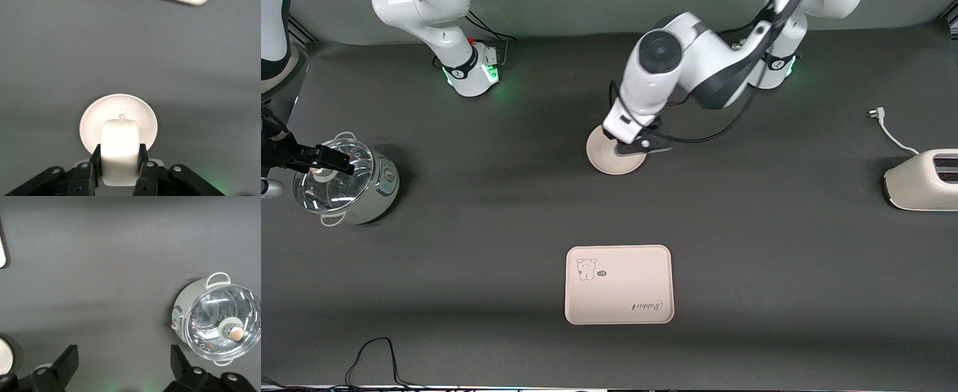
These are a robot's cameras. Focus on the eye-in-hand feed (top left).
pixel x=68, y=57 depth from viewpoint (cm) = 36.4
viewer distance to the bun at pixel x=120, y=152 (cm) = 13.2
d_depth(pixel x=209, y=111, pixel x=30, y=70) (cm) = 8.1
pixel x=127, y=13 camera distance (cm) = 34.9
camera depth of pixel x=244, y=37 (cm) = 39.0
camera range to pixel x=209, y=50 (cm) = 39.2
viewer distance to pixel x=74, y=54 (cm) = 36.4
